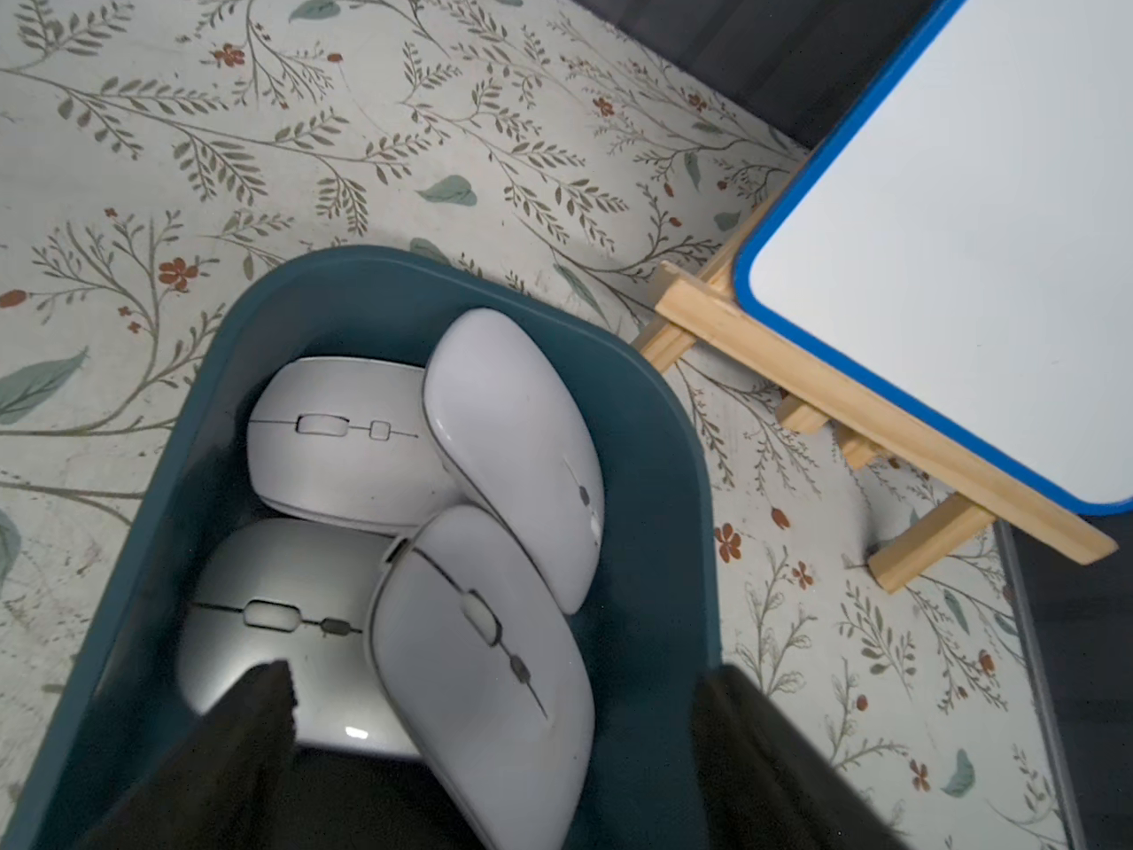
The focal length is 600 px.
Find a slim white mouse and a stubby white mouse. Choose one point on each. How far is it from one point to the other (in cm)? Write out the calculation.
Slim white mouse: pixel (470, 641), depth ≈ 16.8 cm
Stubby white mouse: pixel (506, 419), depth ≈ 18.8 cm
Gap across the image ≈ 5.7 cm
Depth gap = 18.8 - 16.8 = 2.0 cm
Distance = √(gap across the image² + depth gap²) = √(5.7² + 2.0²) = 6.0 cm
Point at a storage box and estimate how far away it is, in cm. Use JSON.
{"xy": [353, 301], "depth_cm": 20.2}
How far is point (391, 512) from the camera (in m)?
0.198
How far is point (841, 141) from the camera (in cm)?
19.0
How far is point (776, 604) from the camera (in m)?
0.282
